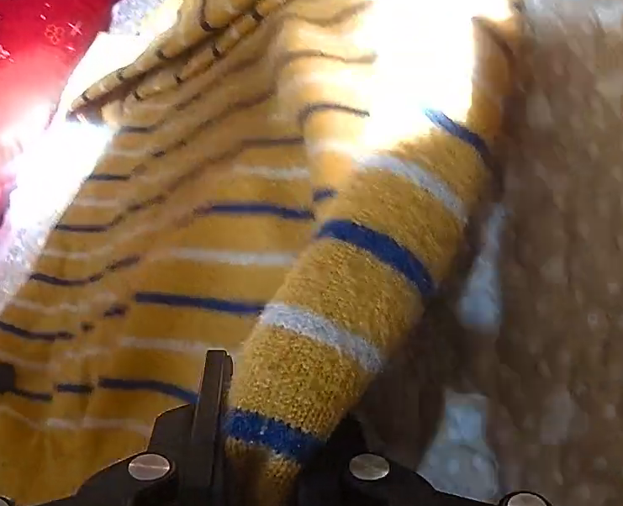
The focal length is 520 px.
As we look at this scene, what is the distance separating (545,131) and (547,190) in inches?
0.87

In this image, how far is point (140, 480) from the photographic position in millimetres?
76

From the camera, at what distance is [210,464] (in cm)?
8.3

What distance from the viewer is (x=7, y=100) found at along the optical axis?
2.036ft

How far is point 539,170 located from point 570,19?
0.066 meters

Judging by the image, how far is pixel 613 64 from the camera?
144 mm

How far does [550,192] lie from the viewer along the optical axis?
0.484ft

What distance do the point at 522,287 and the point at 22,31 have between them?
768mm

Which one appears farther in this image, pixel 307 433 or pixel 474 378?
pixel 474 378

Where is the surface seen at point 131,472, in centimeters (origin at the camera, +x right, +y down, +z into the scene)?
(-2.9, 3.8, 7.8)

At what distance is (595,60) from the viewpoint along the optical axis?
0.150m

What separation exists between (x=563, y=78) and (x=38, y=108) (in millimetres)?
716

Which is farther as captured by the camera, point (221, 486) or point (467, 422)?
point (467, 422)

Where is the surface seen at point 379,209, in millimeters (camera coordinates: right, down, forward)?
(16, -10, 123)

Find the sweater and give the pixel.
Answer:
(222, 224)

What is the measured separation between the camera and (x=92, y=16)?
0.708 meters

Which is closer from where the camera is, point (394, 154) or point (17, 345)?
point (394, 154)

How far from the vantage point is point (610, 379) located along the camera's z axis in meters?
0.116
